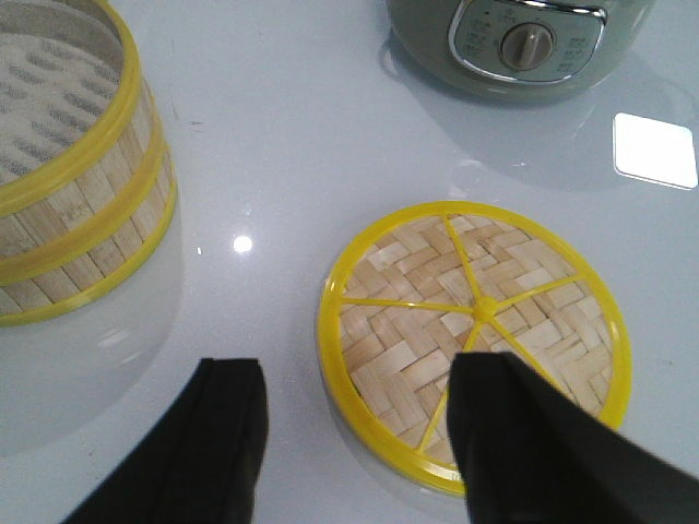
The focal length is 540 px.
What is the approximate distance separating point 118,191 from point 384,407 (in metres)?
0.21

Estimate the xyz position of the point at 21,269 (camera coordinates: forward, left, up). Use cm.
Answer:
(32.5, 19.4, -1.2)

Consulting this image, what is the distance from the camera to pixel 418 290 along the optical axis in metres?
0.38

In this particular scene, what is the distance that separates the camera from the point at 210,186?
17.68 inches

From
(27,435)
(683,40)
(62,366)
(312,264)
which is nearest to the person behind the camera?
(27,435)

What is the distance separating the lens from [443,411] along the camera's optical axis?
333mm

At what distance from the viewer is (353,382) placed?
1.123 ft

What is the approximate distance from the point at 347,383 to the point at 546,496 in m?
0.27

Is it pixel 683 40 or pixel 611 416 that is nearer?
pixel 611 416

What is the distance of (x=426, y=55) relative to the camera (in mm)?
498

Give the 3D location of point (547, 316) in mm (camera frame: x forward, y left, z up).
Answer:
(375, -140, -46)

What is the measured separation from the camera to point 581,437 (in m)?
0.08

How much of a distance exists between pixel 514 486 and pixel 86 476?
324 millimetres

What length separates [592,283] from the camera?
0.41m

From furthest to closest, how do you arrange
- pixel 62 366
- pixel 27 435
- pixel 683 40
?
pixel 683 40, pixel 62 366, pixel 27 435

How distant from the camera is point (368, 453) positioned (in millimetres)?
349

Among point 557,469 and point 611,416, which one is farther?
point 611,416

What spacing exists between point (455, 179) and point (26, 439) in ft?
1.23

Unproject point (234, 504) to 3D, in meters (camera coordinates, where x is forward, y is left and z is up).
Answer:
(0.079, 0.016, -0.037)

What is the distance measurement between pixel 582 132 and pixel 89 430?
0.48 metres

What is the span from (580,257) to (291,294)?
0.740 ft

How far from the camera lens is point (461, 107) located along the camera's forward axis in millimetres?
524

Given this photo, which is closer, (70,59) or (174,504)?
(174,504)
